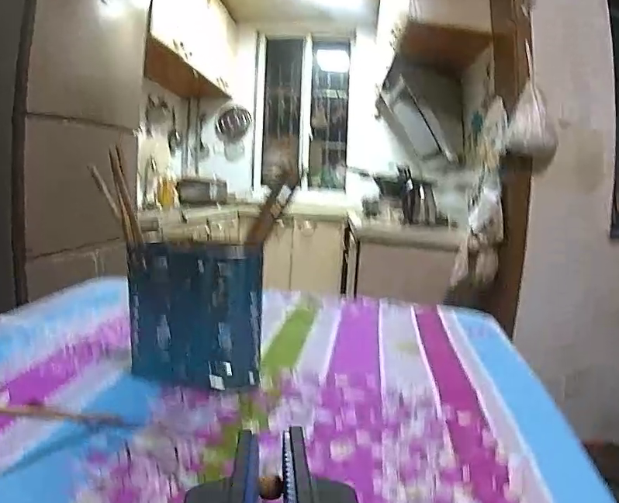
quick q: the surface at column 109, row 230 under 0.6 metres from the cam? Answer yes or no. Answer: No.
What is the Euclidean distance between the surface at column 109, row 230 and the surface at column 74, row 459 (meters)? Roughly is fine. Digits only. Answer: 1.14
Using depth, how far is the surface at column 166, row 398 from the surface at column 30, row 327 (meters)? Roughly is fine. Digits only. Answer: 0.32
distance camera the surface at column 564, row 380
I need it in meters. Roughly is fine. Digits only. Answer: 1.59
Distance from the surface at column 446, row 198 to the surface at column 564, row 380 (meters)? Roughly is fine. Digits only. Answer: 1.32
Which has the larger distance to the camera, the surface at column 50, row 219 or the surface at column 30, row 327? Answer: surface at column 50, row 219
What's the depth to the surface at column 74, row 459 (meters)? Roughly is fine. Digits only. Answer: 0.30
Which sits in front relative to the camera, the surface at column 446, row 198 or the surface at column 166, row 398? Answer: surface at column 166, row 398
